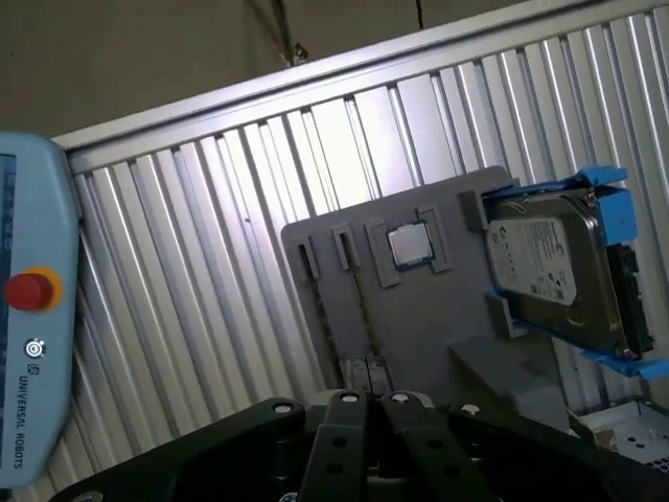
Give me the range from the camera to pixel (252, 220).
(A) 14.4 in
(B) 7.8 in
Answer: A
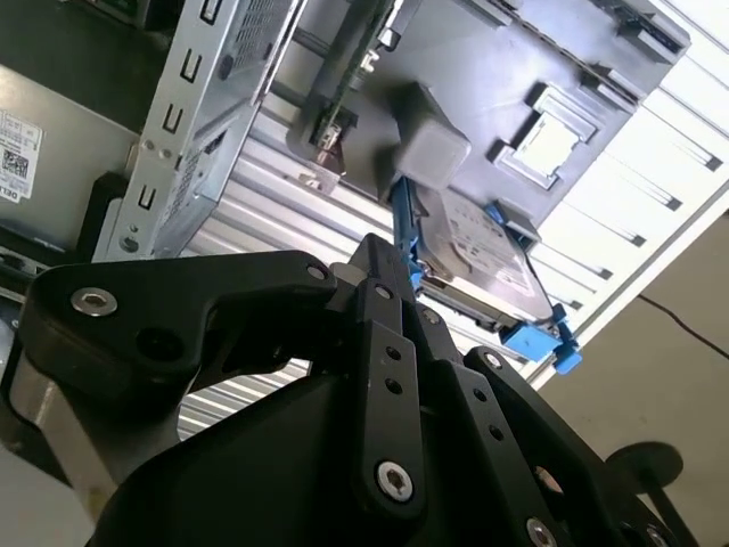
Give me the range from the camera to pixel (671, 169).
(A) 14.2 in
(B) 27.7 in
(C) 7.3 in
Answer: A
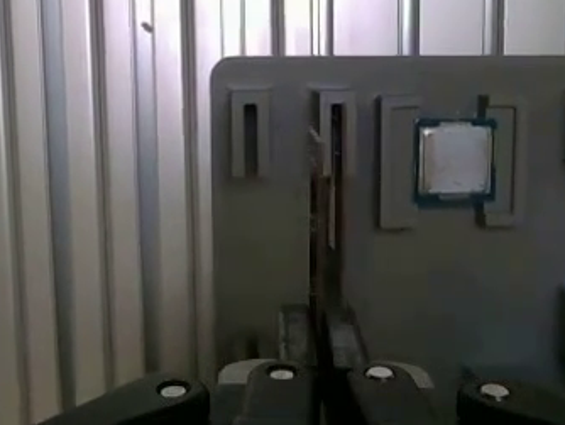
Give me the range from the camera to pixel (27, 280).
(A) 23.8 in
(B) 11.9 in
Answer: B
